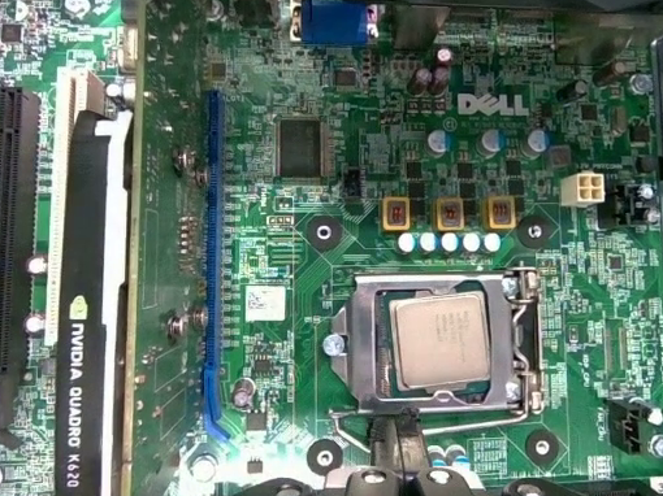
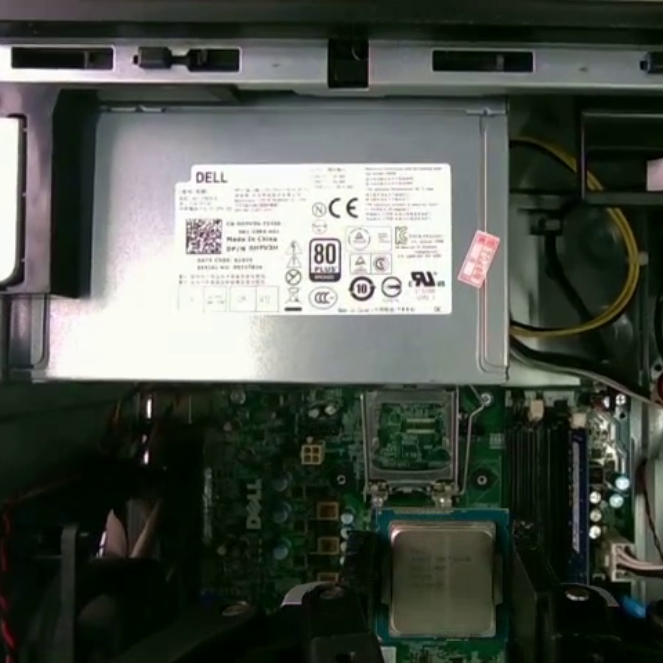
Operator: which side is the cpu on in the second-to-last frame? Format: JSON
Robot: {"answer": "right"}
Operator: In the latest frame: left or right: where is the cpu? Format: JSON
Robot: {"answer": "right"}
